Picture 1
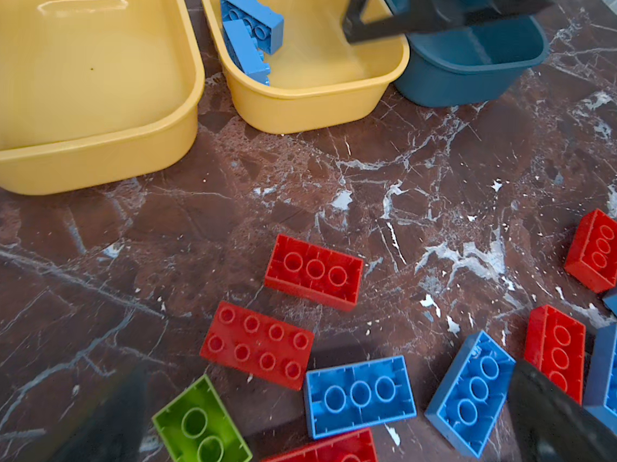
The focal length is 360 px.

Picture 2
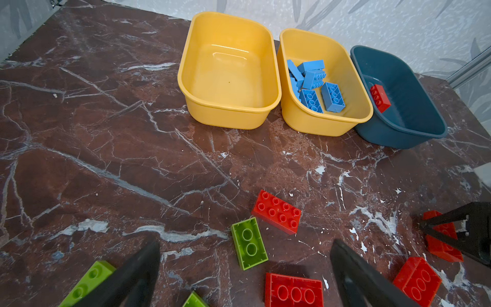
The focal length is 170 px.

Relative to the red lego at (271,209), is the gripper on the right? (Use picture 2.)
no
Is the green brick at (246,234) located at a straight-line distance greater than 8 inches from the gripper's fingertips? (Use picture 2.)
no
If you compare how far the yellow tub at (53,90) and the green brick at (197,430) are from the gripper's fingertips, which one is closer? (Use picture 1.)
the green brick
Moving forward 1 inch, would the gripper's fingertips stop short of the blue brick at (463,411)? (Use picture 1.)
yes
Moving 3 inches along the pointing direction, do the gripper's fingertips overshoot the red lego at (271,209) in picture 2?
no
